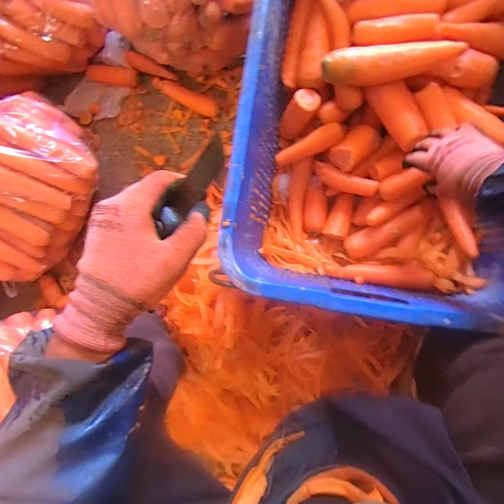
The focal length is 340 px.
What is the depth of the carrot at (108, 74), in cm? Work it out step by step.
Edges: (86, 72), (137, 79)
Actual span ≈ 11.8 cm
Apparent span = √((137 − 86)² + (79 − 72)²) = 51 px
Depth = focal length × actual span / apparent span = 340 × 11.8 / 51 = 78.7 cm
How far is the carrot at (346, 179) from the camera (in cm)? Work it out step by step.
Edges: (314, 169), (377, 191)
Actual span ≈ 12.1 cm
Apparent span = √((377 − 314)² + (191 − 169)²) = 67 px
Depth = focal length × actual span / apparent span = 340 × 12.1 / 67 = 61.4 cm
